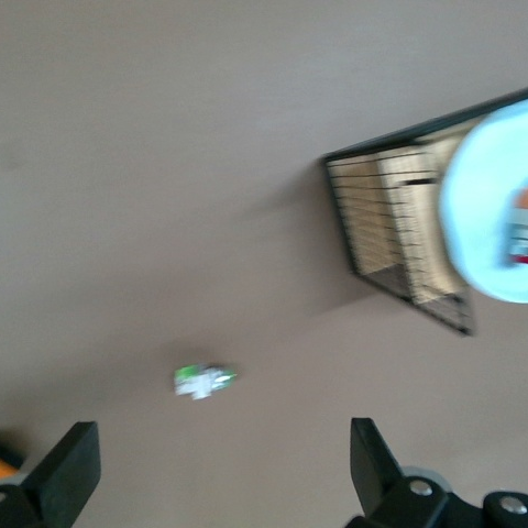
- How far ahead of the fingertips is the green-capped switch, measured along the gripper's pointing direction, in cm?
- I'd say 35.8 cm.
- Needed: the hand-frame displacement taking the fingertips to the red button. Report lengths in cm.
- Estimate: 26.4 cm right, 5.0 cm up and 23.4 cm forward.
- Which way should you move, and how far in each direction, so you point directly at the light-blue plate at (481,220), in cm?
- 21.7 cm right and 8.6 cm up.
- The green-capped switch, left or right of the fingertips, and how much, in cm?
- 5.1 cm left, more or less.
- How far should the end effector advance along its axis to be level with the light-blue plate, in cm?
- 23.1 cm forward.
